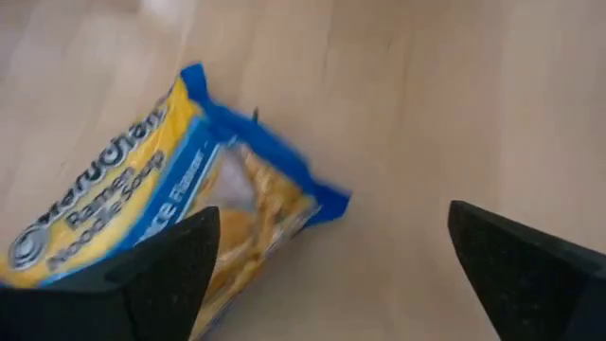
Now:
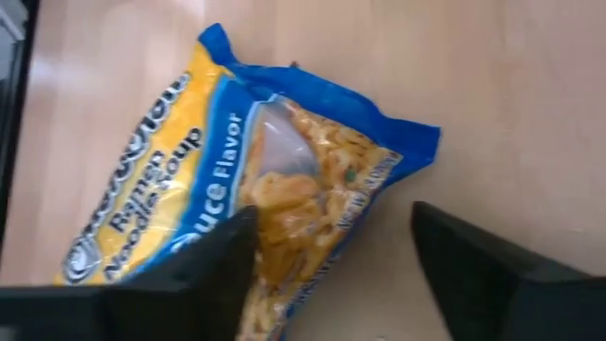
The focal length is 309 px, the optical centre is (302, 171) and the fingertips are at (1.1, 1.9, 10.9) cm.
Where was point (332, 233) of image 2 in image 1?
[258, 261]
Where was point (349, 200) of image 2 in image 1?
[276, 236]
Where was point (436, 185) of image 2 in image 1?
[342, 237]
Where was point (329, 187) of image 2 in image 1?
[262, 223]
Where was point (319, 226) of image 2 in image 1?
[249, 254]
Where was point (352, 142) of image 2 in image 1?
[286, 190]
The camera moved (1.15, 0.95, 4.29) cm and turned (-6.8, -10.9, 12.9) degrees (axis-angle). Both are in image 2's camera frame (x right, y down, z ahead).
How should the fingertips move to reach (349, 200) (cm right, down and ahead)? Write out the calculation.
In image 1: (276, 236)
Lens distortion: small
Without the rotation = (276, 236) rotated by (6.8, 10.9, -12.9) degrees = (345, 196)
Disparity in x = 345 - 349 = -4 px, too small to triangulate
Depth by eye ≈ 9.3 cm
Right of the camera = (x - centre x) · depth / focal length = (349 - 302) · 9.3 / 309 = 1.4 cm
Down from the camera = (y - centre y) · depth / focal length = (200 - 171) · 9.3 / 309 = 0.9 cm
Offset = (right, down, depth) - fingertips = (1.4, 0.9, 9.3) - (1.1, 1.9, 10.9) = (0.3, -1.0, -1.6) cm
Between the fingers? maybe
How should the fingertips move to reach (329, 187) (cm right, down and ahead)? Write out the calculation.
In image 1: (262, 223)
Lens distortion: small
Without the rotation = (262, 223) rotated by (6.8, 10.9, -12.9) degrees = (329, 187)
Disparity in x = 329 - 329 = 0 px, too small to triangulate
Depth by eye ≈ 9.4 cm
Right of the camera = (x - centre x) · depth / focal length = (329 - 302) · 9.4 / 309 = 0.8 cm
Down from the camera = (y - centre y) · depth / focal length = (187 - 171) · 9.4 / 309 = 0.5 cm
Offset = (right, down, depth) - fingertips = (0.8, 0.5, 9.4) - (1.1, 1.9, 10.9) = (-0.3, -1.4, -1.5) cm
Between the fingers? no
